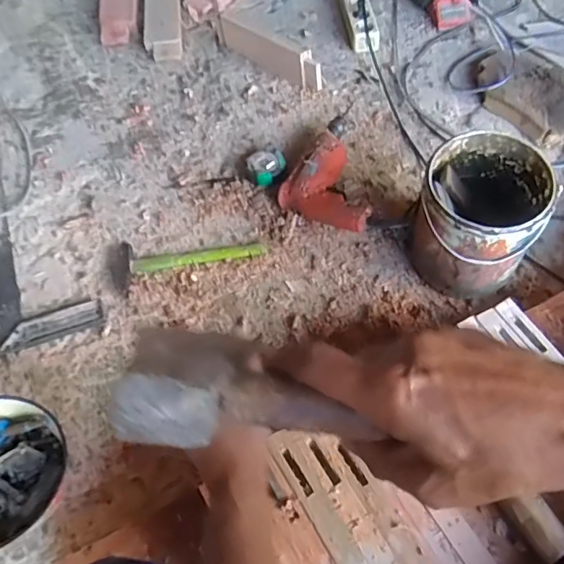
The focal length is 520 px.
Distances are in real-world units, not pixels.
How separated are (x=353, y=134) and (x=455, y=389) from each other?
0.85 metres

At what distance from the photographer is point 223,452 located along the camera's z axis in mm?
370

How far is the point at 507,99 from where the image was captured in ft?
3.22

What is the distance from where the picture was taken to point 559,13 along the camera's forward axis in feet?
3.78

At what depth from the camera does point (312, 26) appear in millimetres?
1183

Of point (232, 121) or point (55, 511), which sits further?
point (232, 121)

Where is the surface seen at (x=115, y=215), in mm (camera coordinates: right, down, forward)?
(-274, -109, 952)

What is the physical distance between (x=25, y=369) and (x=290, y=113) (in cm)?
64.2

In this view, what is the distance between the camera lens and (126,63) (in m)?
1.18

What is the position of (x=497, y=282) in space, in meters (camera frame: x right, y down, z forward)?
(0.340, 0.001, 0.779)

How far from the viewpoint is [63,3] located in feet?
4.28

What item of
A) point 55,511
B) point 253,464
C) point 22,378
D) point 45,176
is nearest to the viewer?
point 253,464

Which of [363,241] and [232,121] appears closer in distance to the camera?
[363,241]

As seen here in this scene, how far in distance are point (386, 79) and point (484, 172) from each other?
36.0cm

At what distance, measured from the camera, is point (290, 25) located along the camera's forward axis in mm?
1179

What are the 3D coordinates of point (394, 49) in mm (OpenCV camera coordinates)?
(249, -489, 1126)

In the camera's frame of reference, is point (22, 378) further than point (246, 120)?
No

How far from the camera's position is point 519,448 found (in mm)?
206

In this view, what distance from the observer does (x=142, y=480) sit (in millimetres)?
723

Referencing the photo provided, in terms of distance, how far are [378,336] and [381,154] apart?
372mm

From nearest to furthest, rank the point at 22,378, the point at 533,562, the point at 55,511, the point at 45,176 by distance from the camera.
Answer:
the point at 533,562, the point at 55,511, the point at 22,378, the point at 45,176

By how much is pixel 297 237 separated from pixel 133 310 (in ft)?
0.94

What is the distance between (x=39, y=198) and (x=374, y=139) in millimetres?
607
